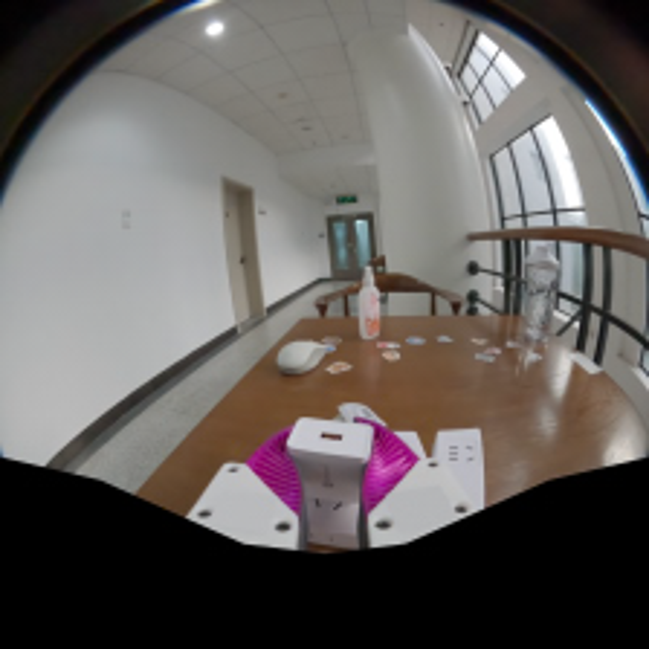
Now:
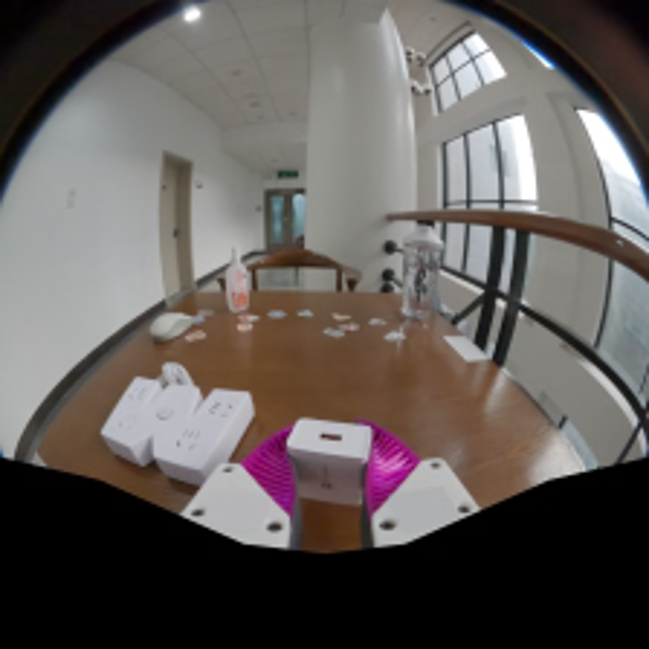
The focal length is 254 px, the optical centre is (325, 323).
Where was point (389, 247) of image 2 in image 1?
[473, 268]
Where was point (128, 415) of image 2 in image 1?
hidden
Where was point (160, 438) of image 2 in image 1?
hidden
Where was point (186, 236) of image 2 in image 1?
[254, 263]
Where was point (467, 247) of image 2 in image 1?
hidden
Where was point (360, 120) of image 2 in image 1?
[427, 138]
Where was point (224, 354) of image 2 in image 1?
[388, 388]
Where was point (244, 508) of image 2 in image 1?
on the gripper
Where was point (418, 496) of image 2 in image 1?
on the gripper
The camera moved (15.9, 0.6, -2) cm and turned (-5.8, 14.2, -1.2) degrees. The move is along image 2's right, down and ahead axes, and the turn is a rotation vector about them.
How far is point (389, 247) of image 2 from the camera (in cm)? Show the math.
Same point in image 1: (473, 268)
Lens distortion: too large to triangulate
Estimated depth: about 147.0 cm
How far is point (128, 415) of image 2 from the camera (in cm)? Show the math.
Same point in image 1: hidden, so can't triangulate
Estimated depth: about 18.1 cm
